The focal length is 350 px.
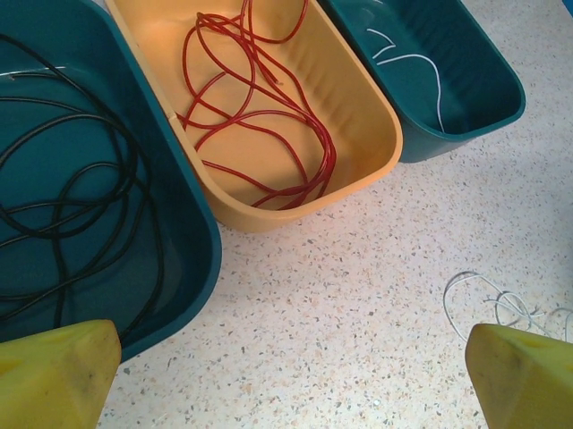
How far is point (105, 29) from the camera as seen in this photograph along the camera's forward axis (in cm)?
23.2

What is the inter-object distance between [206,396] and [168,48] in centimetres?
28.4

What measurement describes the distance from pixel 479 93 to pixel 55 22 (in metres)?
0.389

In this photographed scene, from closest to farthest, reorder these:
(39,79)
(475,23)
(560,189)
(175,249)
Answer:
(175,249) < (39,79) < (475,23) < (560,189)

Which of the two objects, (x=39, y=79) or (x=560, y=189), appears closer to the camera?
(x=39, y=79)

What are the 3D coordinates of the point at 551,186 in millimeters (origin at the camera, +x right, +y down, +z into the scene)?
(305, -32, 397)

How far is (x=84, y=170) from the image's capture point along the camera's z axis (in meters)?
0.247

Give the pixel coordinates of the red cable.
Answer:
(271,131)

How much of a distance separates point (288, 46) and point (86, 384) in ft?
1.082

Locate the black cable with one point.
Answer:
(72,206)

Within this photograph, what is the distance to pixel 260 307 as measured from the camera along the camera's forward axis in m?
0.251

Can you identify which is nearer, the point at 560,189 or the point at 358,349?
the point at 358,349

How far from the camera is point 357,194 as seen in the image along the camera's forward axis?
31.4cm

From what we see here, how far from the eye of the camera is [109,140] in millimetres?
262

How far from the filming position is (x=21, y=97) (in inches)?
9.78

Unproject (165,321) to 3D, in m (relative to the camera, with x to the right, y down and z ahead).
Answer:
(-0.074, 0.065, 0.211)

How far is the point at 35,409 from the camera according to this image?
0.215 ft

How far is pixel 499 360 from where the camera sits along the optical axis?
0.080m

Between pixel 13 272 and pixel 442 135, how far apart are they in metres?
0.315
